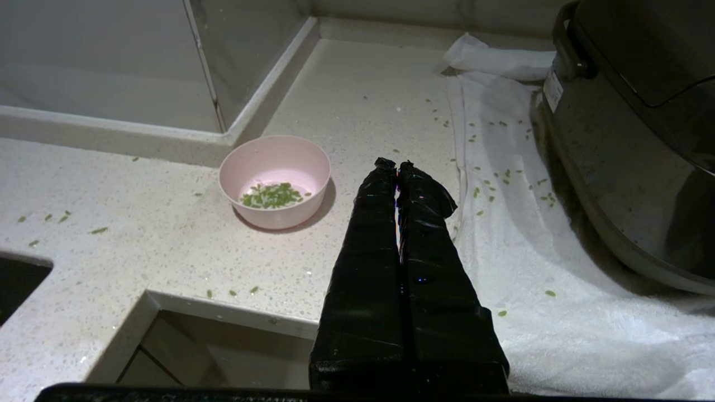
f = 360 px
Question: From the camera, how far is the small pink bowl, in millimeters? Just the number.
Answer: 442

Question: gripper aperture needed for the small pink bowl, in millimeters? Just the number.
Answer: 118

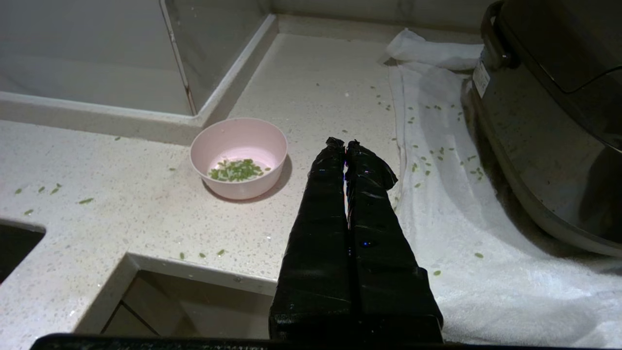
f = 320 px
Question: From the camera, how far is the white towel at pixel (527, 292), in millimeters? Just the number.
Answer: 319

